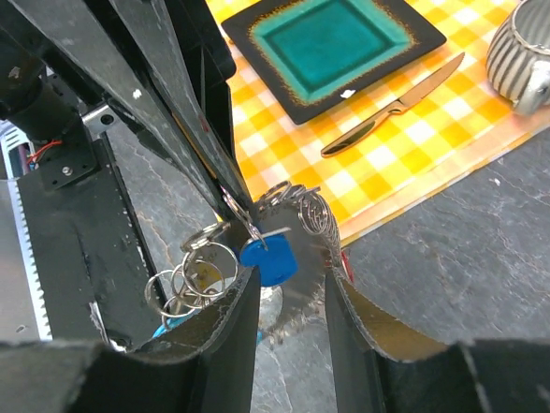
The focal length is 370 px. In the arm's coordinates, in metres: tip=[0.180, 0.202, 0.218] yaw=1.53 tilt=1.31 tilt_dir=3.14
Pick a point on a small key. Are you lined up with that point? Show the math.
Small key: pixel (275, 259)
Spot straight below the gripper: (326, 343)
Offset right in the image ≈ -0.008 m
Offset up in the image ≈ 0.010 m
Image right, in the arm's axes = (cos(yaw), sin(yaw)) = (cos(1.53), sin(1.53)) = (0.041, 0.999)
Image up, in the arm's axes = (-sin(yaw), cos(yaw)) = (-0.999, 0.041)
Move = offset right · image right + offset up · image up = -0.008 · (0.041, 0.999) + 0.010 · (-0.999, 0.041) = (-0.010, -0.008) m
Target = tip + move = (0.180, 0.202) + (-0.010, -0.008) = (0.170, 0.194) m
Length of the move = √((-0.010)² + (-0.008)²) = 0.013 m
Lined up (within 0.02 m)? 0.013 < 0.02, so yes
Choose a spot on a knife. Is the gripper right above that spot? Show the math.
Knife: pixel (412, 97)
Spot straight below the gripper: (326, 343)
Offset right in the image ≈ 0.111 m
Offset up in the image ≈ 0.264 m
Image right, in the arm's axes = (cos(yaw), sin(yaw)) = (cos(1.53), sin(1.53)) = (0.041, 0.999)
Image up, in the arm's axes = (-sin(yaw), cos(yaw)) = (-0.999, 0.041)
Move = offset right · image right + offset up · image up = 0.111 · (0.041, 0.999) + 0.264 · (-0.999, 0.041) = (-0.259, 0.122) m
Target = tip + move = (0.180, 0.202) + (-0.259, 0.122) = (-0.079, 0.324) m
Length of the move = √((-0.259)² + 0.122²) = 0.286 m
Lined up (within 0.02 m)? 0.286 ≥ 0.02, so no
